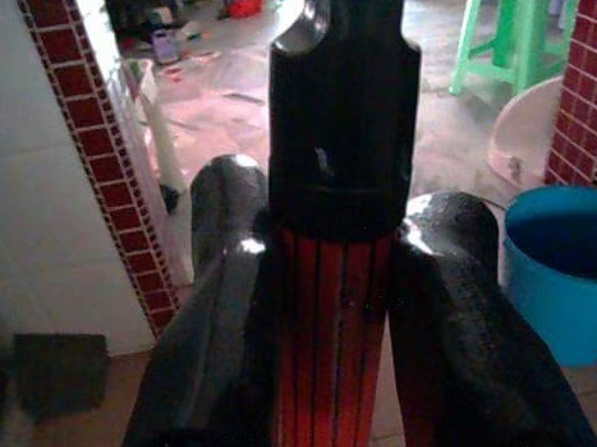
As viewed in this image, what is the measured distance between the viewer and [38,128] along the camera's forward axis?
731 mm

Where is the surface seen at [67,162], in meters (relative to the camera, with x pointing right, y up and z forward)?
(-0.343, 0.091, 0.767)

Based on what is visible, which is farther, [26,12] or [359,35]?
[26,12]

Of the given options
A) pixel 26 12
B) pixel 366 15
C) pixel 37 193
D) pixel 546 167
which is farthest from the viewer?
pixel 546 167

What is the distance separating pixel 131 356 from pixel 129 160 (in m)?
0.433

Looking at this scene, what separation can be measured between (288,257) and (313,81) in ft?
0.095

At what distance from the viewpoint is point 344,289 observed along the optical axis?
0.268ft

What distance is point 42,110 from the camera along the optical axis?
2.350 ft

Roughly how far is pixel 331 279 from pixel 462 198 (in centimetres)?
4.4

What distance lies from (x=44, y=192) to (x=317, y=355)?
80.6cm

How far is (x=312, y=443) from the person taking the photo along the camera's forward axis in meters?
0.110

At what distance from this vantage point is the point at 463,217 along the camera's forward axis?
0.097 meters

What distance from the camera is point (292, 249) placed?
0.082 meters

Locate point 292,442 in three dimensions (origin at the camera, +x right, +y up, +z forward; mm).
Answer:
(-1, -46, 110)

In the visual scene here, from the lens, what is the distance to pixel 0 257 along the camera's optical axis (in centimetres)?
85.4

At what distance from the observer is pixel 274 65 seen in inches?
2.75

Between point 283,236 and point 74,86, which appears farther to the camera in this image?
point 74,86

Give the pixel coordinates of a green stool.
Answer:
(518, 9)
